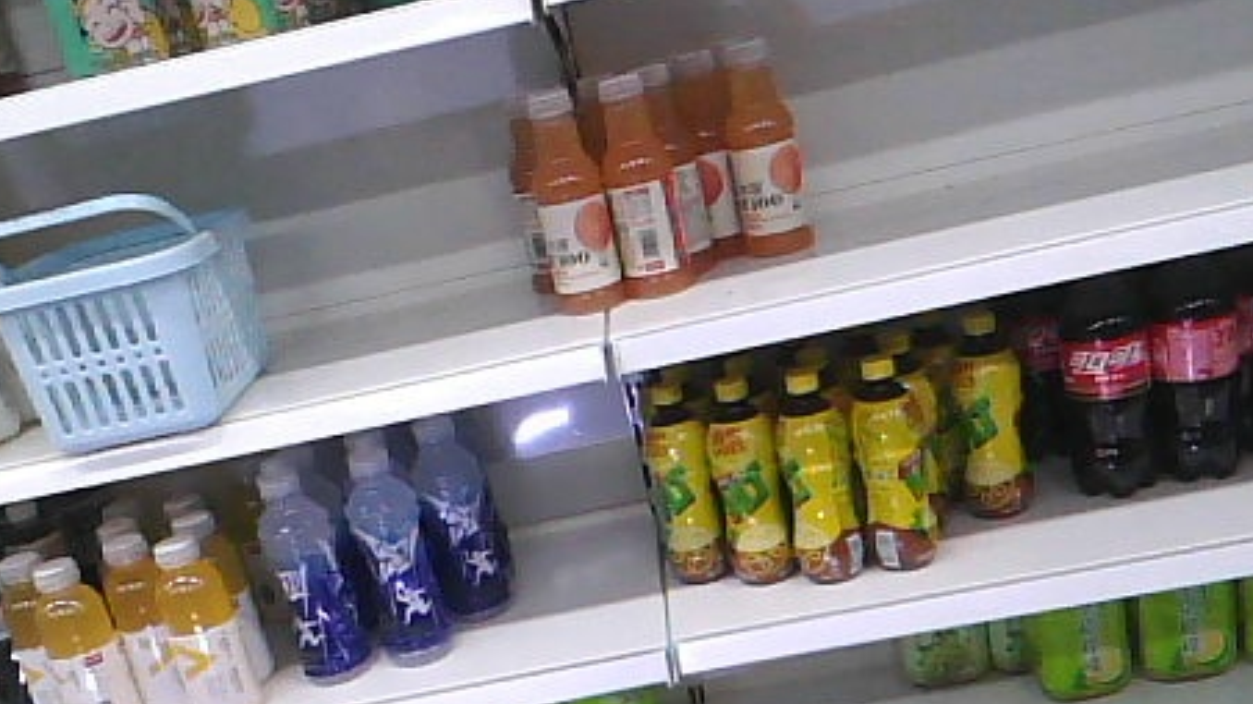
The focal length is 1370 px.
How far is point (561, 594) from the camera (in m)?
1.429
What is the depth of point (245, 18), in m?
1.106
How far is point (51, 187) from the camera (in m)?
1.475
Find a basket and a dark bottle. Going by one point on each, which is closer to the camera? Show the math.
Basket: pixel (128, 331), depth ≈ 113.8 cm
Dark bottle: pixel (1104, 331), depth ≈ 128.3 cm
Compare the depths: 113.8 < 128.3
Answer: basket
